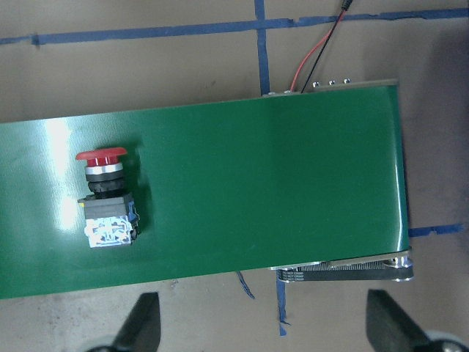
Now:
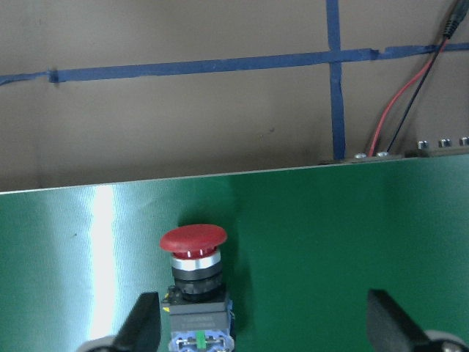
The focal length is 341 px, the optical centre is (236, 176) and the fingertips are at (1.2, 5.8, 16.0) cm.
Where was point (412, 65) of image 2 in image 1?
[320, 31]
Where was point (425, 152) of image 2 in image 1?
[316, 90]
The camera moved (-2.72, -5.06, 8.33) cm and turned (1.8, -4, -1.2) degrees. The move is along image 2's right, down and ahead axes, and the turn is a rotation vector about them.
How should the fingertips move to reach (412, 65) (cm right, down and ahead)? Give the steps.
In image 1: (320, 31)
Lens distortion: small
With the camera's turn undone = (320, 31) rotated by (-1.8, 4, 1.2) degrees = (347, 43)
Parallax in x = 347 - 412 = -65 px
Pixels from centre = 347 - 236 = 111 px
Depth = (focal length * move right - pixels from centre * move ahead) / parallax = (341 * (-2.72) - 111 * 8.33) / (-65) = (-927.52 - 924.63) / (-65) = -1852.15 / (-65) = 28.5 cm
Right of the camera = (x - centre x) * depth / focal length = (412 - 236) * 28.5 / 341 = 14.7 cm
Down from the camera = (y - centre y) * depth / focal length = (65 - 176) * 28.5 / 341 = -9.3 cm
Offset = (right, down, depth) - fingertips = (14.7, -9.3, 28.5) - (1.2, 5.8, 16.0) = (13.5, -15.1, 12.5) cm
Would the fingertips close on that exact spot? no
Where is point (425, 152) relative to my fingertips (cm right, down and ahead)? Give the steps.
In image 1: (316, 90)
Lens distortion: small
With the camera's turn undone = (316, 90) rotated by (-1.8, 4, 1.2) degrees = (343, 102)
Parallax in x = 343 - 425 = -82 px
Pixels from centre = 343 - 236 = 107 px
Depth = (focal length * move right - pixels from centre * move ahead) / parallax = (341 * (-2.72) - 107 * 8.33) / (-82) = (-927.52 - 891.31) / (-82) = -1818.83 / (-82) = 22.2 cm
Right of the camera = (x - centre x) * depth / focal length = (425 - 236) * 22.2 / 341 = 12.3 cm
Down from the camera = (y - centre y) * depth / focal length = (152 - 176) * 22.2 / 341 = -1.6 cm
Offset = (right, down, depth) - fingertips = (12.3, -1.6, 22.2) - (1.2, 5.8, 16.0) = (11.1, -7.4, 6.2) cm
Would the fingertips close on that exact spot? no
